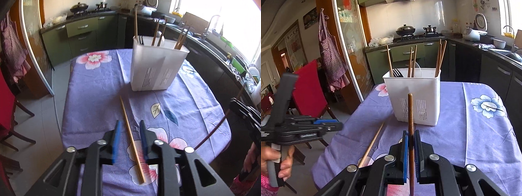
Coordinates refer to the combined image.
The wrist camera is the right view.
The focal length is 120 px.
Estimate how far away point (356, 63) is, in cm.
135.6
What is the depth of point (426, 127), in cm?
35.0
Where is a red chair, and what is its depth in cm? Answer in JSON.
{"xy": [307, 89], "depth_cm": 86.9}
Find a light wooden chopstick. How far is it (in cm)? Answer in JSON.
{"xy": [372, 143], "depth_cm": 32.7}
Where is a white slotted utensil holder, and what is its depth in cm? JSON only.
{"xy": [416, 91], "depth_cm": 28.7}
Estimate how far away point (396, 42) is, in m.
1.599
